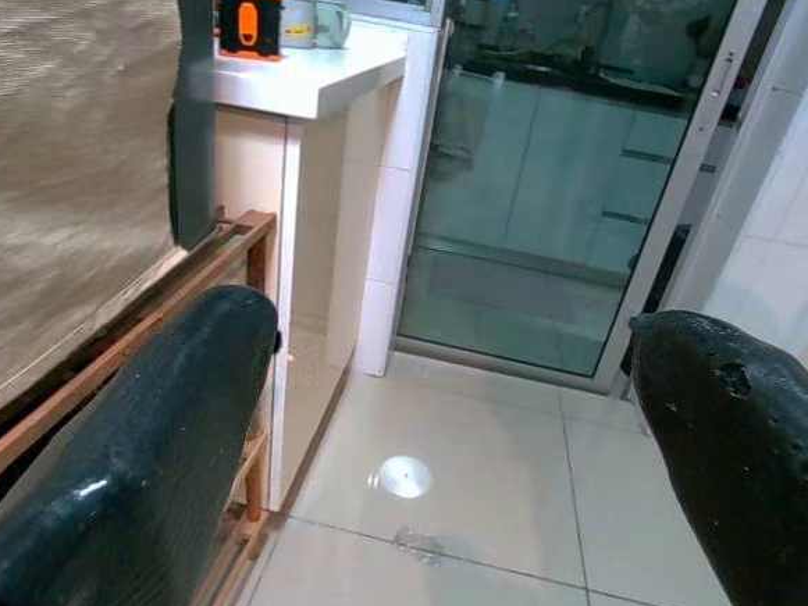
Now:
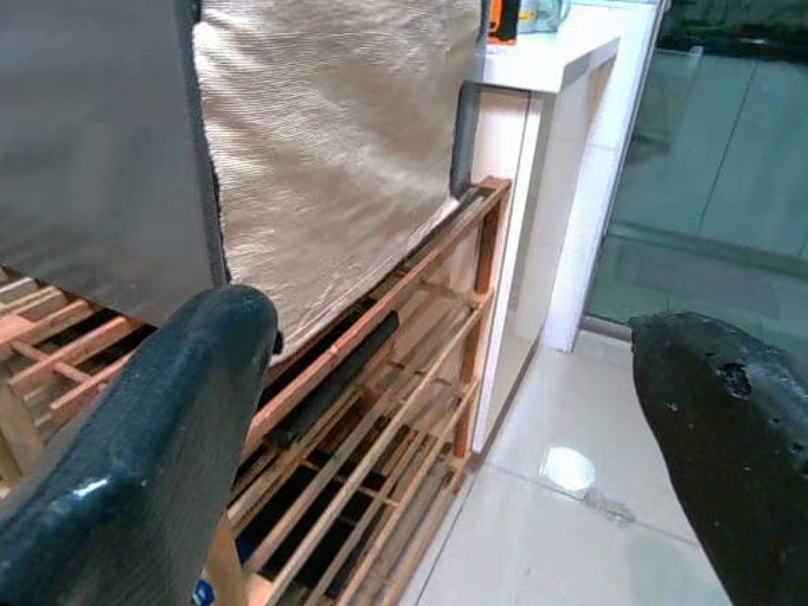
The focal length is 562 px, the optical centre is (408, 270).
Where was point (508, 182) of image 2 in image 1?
[271, 217]
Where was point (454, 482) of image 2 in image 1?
[250, 548]
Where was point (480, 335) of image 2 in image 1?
[262, 384]
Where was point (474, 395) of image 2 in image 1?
[264, 448]
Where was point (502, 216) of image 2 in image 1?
[270, 254]
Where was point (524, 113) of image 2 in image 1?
[283, 139]
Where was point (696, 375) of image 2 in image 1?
on the gripper
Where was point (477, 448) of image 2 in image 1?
[275, 505]
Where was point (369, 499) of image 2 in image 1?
out of view
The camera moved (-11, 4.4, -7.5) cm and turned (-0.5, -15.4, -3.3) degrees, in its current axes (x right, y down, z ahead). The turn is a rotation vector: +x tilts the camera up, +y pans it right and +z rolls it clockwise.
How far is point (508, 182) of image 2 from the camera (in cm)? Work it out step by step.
Same point in image 1: (271, 217)
Lens distortion: small
Corrected for the turn = (271, 217) rotated by (0.5, 15.4, 3.3) degrees = (428, 210)
Disparity in x = 428 - 508 = -80 px
Pixels from centre = 428 - 408 = 20 px
Depth = (focal length * move right - pixels from centre * move ahead) / disparity = (562 * (-11) - 20 * (-7.5)) / (-80) = (-6182 - (-150)) / (-80) = -6032 / (-80) = 75.4 cm
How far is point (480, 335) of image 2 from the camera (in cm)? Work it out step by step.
Same point in image 1: (262, 384)
Lens distortion: small
Corrected for the turn = (262, 384) rotated by (0.5, 15.4, 3.3) degrees = (410, 371)
Disparity in x = 410 - 480 = -70 px
Pixels from centre = 410 - 408 = 2 px
Depth = (focal length * move right - pixels from centre * move ahead) / disparity = (562 * (-11) - 2 * (-7.5)) / (-70) = (-6182 - (-15)) / (-70) = -6167 / (-70) = 88.1 cm
